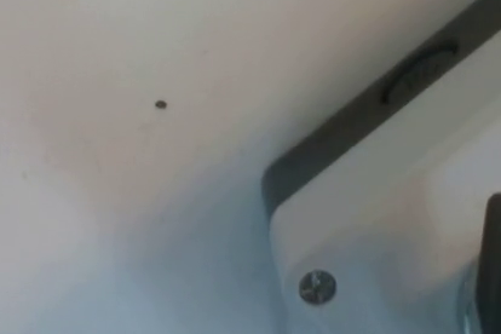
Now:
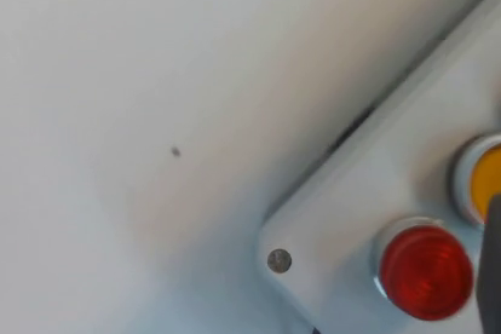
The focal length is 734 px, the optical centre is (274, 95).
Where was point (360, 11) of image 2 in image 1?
out of view
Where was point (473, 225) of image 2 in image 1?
out of view
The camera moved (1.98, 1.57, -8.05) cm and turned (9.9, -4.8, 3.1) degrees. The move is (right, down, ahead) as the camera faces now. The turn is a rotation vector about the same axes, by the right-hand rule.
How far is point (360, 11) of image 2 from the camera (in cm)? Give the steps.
Same point in image 1: out of view, so can't triangulate
Estimated depth ≈ 28.3 cm
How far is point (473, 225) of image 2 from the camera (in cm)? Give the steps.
Same point in image 1: out of view, so can't triangulate
Estimated depth ≈ 20.8 cm
